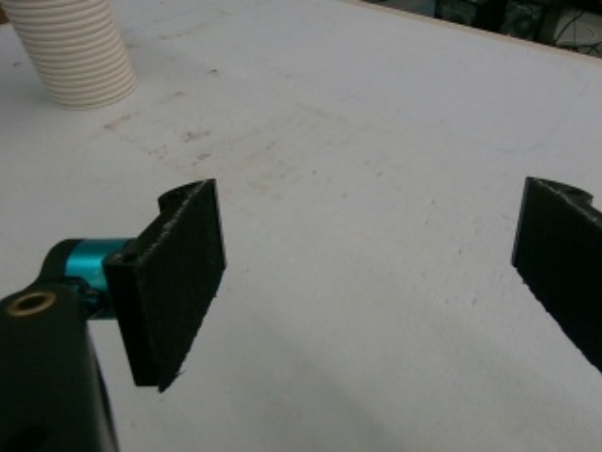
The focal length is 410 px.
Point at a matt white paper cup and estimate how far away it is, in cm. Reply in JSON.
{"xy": [66, 31], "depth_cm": 31.3}
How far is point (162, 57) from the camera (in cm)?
42.2
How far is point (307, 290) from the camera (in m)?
0.210
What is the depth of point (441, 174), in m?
0.277
